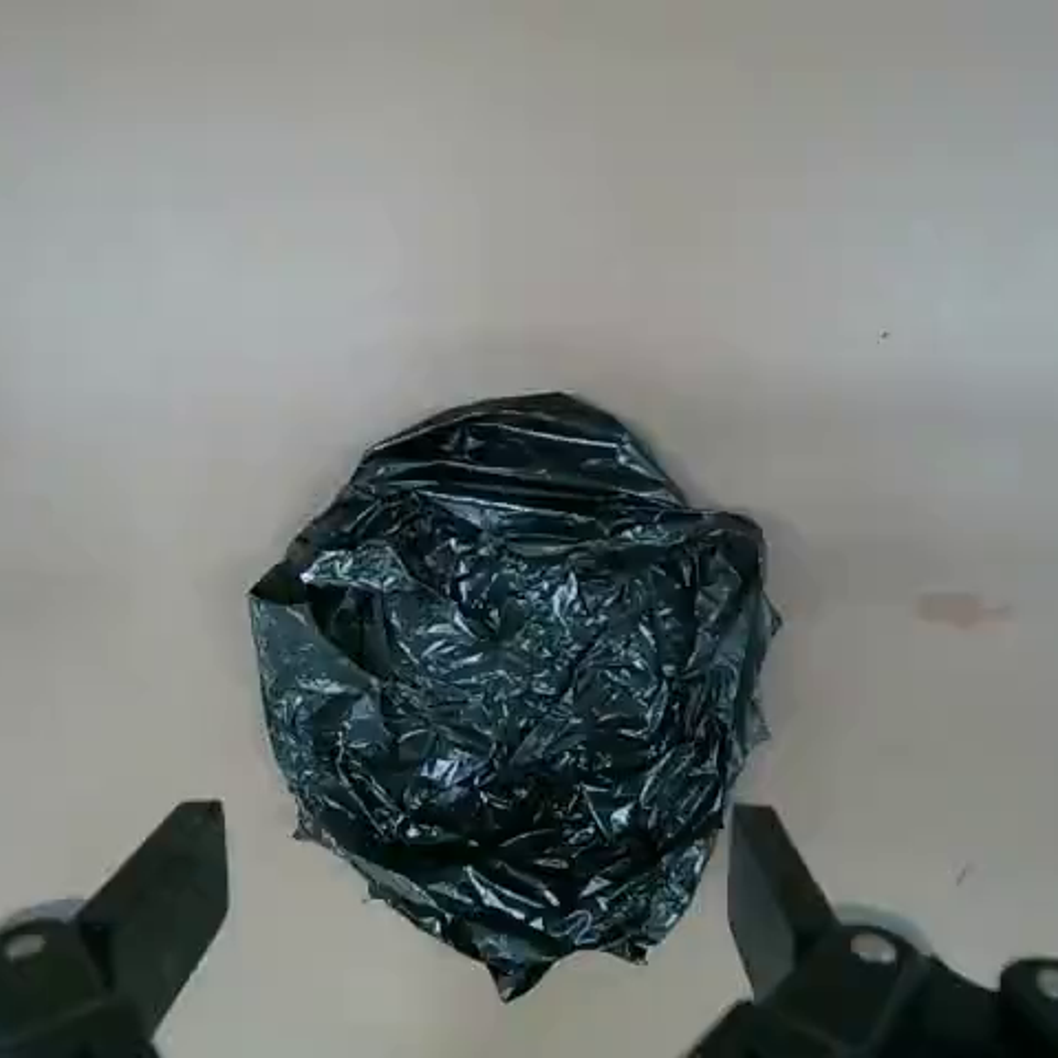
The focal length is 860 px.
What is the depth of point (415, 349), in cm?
54.1
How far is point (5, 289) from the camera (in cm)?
53.3
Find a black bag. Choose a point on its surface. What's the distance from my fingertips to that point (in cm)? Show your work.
Where the fingertips would meet: at (483, 818), depth ≈ 15.6 cm
Black bag: at (512, 644), depth ≈ 56.5 cm
Forward = object depth - fingertip depth = 56.5 - 15.6 = 40.9 cm
Right of the fingertips ≈ -0.2 cm
Down from the fingertips ≈ 1.8 cm
Straight-line distance = sqrt(forward^2 + right^2 + down^2) = sqrt(40.9^2 + (-0.2)^2 + 1.8^2) = 40.9 cm
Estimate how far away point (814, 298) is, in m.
0.54
